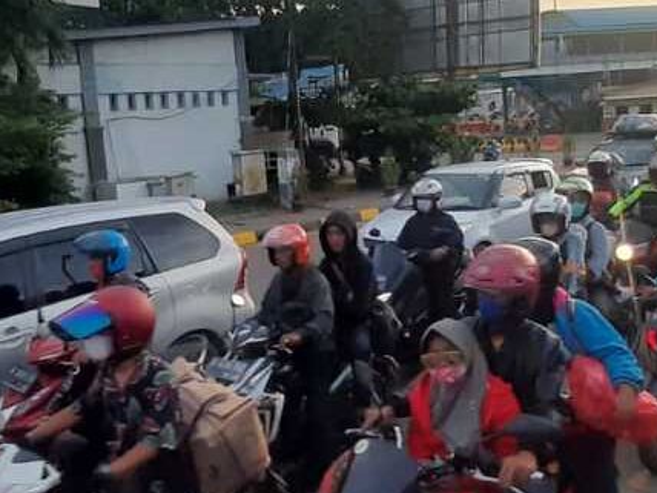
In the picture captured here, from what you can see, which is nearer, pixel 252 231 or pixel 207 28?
pixel 252 231

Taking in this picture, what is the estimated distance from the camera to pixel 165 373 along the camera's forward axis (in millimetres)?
3406

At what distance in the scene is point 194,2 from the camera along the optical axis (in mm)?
30272

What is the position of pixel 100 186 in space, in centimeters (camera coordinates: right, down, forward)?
(-539, -142, 1957)

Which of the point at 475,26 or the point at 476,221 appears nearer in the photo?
the point at 476,221

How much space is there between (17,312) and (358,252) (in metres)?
2.24

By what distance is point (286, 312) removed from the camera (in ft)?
16.2

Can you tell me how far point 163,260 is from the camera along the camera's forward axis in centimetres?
627

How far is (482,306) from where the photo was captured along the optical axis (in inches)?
126

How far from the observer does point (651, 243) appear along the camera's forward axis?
766 cm

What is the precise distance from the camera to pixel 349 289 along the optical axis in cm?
556

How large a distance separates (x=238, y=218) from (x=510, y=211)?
9.71m

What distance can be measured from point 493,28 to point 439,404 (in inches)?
935

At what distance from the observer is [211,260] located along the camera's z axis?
21.6ft

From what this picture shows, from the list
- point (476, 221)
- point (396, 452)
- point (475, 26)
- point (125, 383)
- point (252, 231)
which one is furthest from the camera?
point (475, 26)

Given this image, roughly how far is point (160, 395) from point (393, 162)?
1937cm

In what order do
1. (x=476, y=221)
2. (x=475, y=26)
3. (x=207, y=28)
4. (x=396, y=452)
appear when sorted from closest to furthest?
(x=396, y=452), (x=476, y=221), (x=207, y=28), (x=475, y=26)

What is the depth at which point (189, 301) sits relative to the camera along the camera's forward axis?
6.27 meters

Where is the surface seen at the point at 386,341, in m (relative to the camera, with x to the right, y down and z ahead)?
(0.39, 0.65, 5.71)

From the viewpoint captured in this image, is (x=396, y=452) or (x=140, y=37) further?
(x=140, y=37)

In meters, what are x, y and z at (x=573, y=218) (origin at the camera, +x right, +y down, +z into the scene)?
(2.09, -0.24, 7.13)

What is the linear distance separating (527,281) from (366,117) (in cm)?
1979

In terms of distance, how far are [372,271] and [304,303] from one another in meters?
0.81
